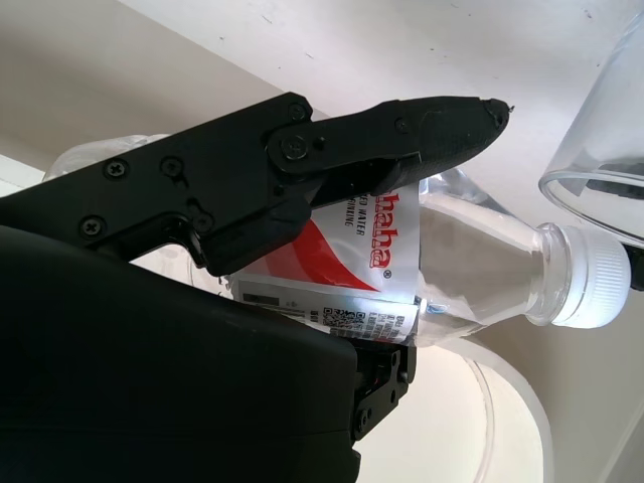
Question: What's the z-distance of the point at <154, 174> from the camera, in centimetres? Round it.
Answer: It's about 7 centimetres away.

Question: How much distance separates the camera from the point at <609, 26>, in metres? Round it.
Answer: 0.17 metres from the camera.

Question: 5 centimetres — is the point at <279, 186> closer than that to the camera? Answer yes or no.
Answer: No.

